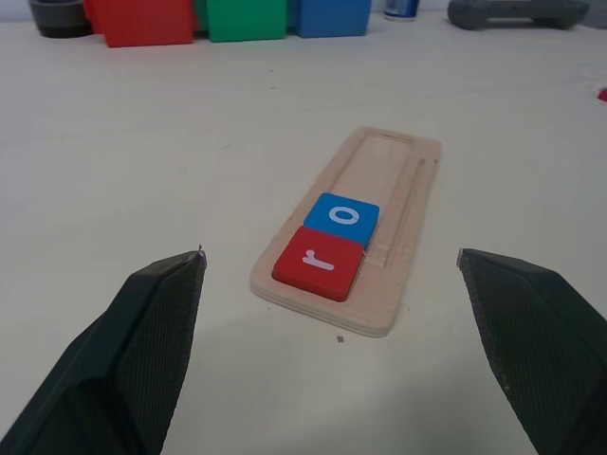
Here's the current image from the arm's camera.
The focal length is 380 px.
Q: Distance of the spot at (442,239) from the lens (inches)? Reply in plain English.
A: The distance between the lens and the spot at (442,239) is 7.6 inches.
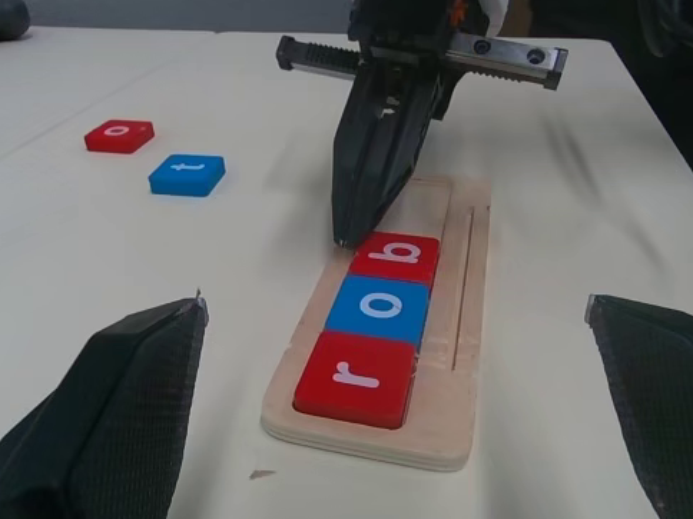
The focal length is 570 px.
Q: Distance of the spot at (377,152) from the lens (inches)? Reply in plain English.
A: The distance between the lens and the spot at (377,152) is 9.0 inches.
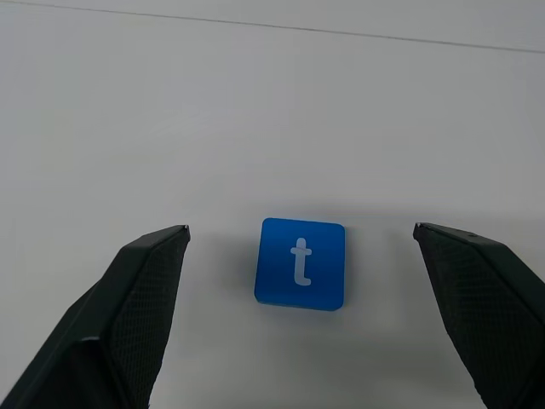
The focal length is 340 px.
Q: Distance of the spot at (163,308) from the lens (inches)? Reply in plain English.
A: The distance between the lens and the spot at (163,308) is 3.2 inches.
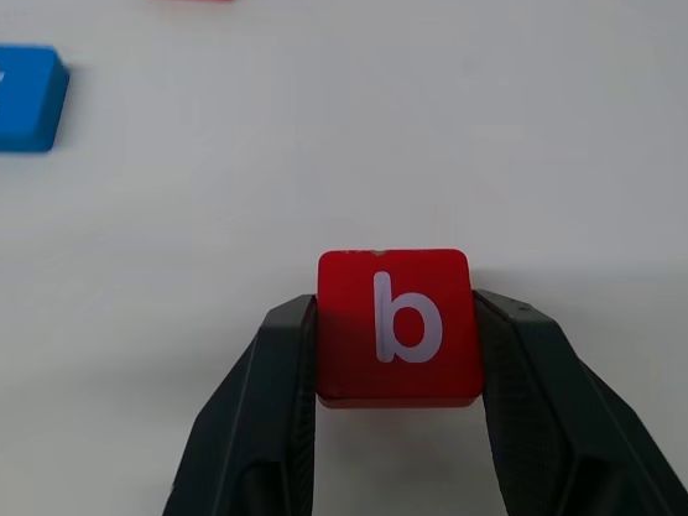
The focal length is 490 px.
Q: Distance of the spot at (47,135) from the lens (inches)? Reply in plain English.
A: The distance between the lens and the spot at (47,135) is 5.3 inches.
